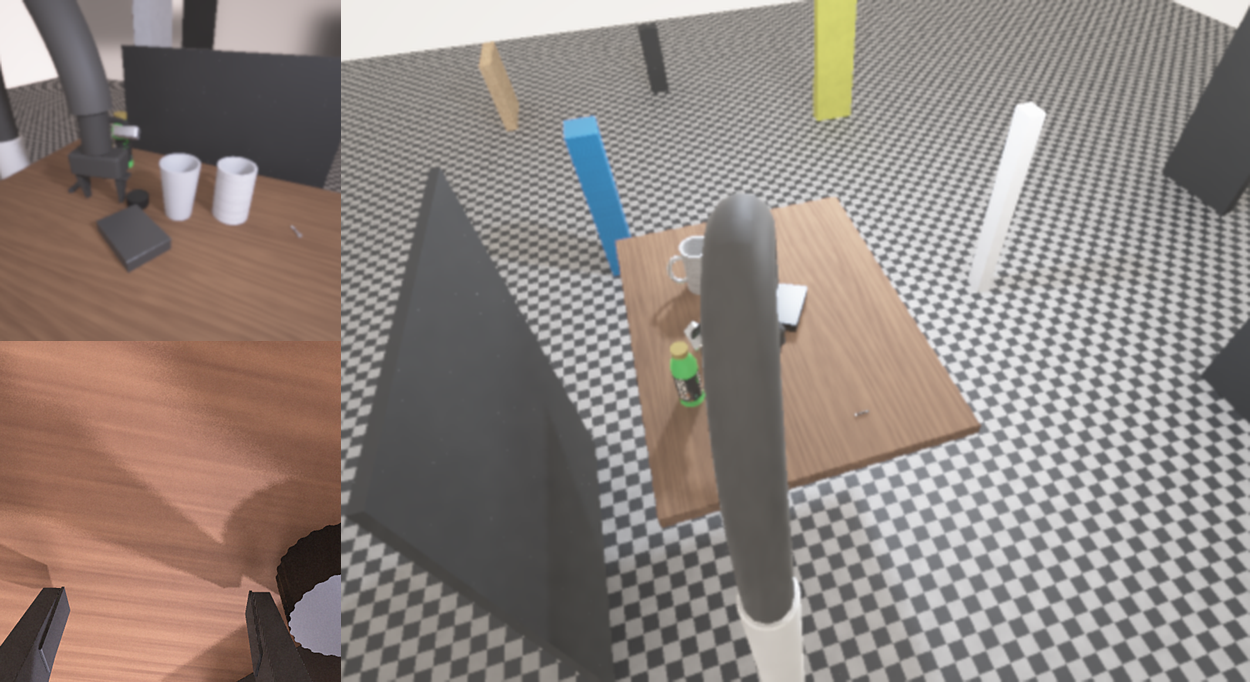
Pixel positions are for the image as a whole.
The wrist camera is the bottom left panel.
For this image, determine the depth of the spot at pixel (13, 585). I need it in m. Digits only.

0.147

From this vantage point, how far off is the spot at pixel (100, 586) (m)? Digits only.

0.146

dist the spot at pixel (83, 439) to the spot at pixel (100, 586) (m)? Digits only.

0.063

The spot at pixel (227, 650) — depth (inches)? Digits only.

6.7

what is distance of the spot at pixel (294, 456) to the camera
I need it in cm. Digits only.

11.0

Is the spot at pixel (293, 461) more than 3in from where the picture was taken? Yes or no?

yes

